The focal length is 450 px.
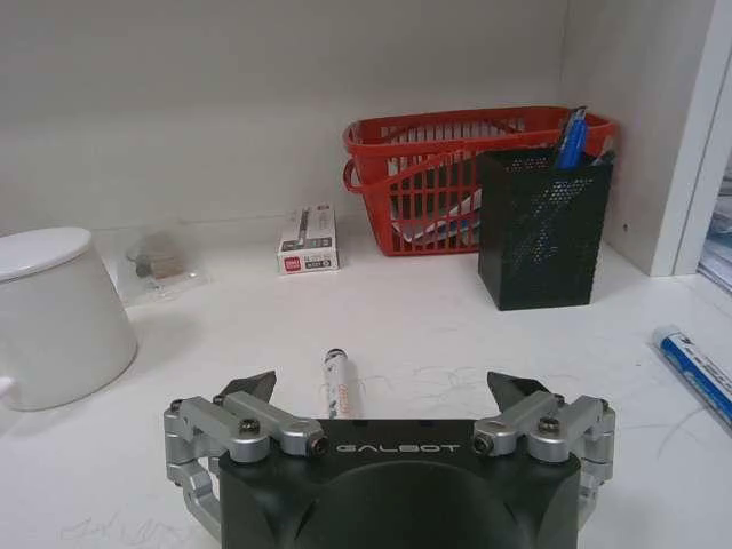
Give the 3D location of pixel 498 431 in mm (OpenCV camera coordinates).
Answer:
(38, 42, 123)

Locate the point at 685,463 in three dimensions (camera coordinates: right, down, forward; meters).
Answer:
(0.157, 0.089, 0.215)

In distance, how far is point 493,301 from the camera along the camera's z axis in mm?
362

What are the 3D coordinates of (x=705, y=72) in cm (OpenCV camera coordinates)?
(23.7, -14.2, 30.5)

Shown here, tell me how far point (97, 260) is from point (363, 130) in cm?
33.0

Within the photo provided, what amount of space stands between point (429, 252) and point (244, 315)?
0.618 feet

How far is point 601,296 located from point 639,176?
11.6 centimetres

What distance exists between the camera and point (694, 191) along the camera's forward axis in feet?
1.126

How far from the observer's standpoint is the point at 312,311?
1.219 ft

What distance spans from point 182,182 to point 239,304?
0.898 ft

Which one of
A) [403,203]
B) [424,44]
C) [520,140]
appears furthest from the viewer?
[424,44]

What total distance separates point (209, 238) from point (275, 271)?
14.8 cm

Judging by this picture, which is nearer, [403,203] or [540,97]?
[403,203]

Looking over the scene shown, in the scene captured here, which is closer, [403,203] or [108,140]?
[403,203]

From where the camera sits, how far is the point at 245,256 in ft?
1.602

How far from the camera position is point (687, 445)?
224mm

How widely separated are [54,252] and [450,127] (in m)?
0.432

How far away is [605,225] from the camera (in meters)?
0.443

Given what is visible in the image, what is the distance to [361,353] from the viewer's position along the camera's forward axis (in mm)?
315

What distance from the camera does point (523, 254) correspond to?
328mm

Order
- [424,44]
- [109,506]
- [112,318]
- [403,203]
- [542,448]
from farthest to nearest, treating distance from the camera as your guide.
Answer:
[424,44]
[403,203]
[112,318]
[109,506]
[542,448]

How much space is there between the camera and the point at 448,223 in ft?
1.399

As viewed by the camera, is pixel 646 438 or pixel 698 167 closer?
pixel 646 438
